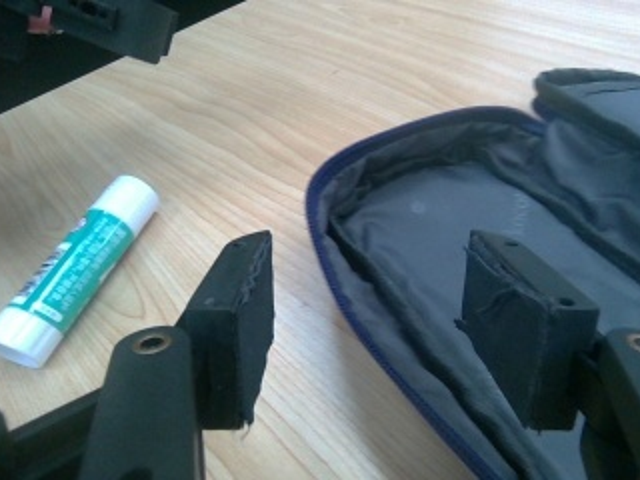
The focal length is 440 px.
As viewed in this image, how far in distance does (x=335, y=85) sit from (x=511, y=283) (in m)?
0.264

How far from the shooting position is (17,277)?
0.224 meters

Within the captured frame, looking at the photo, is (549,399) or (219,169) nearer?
(549,399)

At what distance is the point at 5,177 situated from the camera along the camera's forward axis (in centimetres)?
28.6

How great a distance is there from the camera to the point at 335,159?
18.0cm

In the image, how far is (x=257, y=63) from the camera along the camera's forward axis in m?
0.347

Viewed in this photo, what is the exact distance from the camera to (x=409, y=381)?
0.454 ft

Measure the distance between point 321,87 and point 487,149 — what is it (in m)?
0.139

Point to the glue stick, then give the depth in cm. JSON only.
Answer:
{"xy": [71, 271], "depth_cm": 19.0}

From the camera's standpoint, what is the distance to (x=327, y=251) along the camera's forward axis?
6.30 inches

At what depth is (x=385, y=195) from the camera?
0.684 feet

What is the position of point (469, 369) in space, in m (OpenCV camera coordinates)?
(0.051, 0.044, 0.147)

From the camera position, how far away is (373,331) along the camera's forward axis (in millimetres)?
154

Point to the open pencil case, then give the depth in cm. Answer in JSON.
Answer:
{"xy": [451, 199], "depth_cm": 20.5}

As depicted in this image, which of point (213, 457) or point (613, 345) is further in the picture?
point (213, 457)

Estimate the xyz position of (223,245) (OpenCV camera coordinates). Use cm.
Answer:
(-4.8, 0.2, 21.9)

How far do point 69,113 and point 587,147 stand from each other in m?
0.344

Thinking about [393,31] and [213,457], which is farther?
[393,31]

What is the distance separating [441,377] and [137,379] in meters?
0.111
